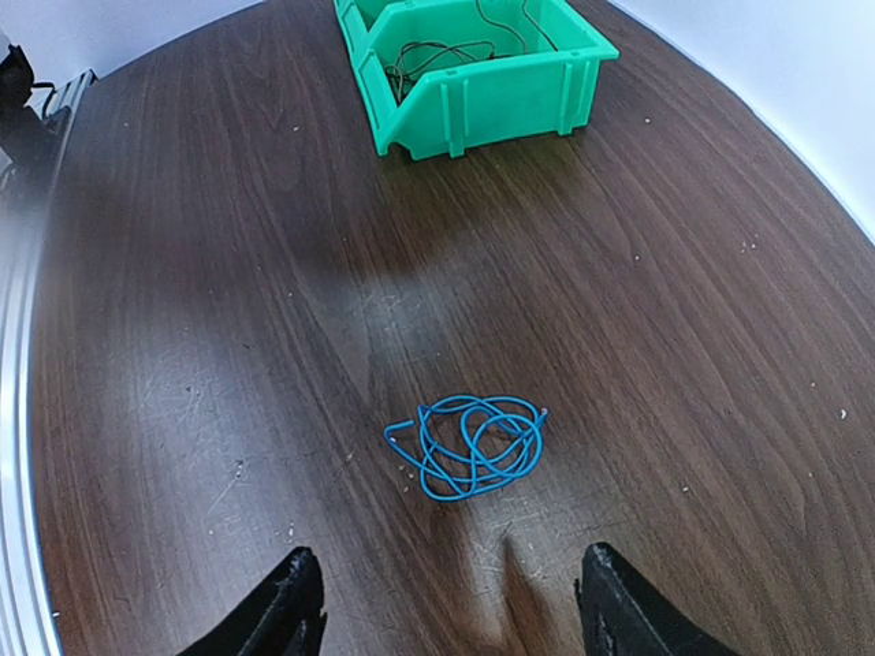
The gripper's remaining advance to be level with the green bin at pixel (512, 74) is 10.1 in.
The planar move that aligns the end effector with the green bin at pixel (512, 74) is 1.7 in to the right and 5.1 in up.
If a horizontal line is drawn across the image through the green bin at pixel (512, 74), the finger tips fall below it.
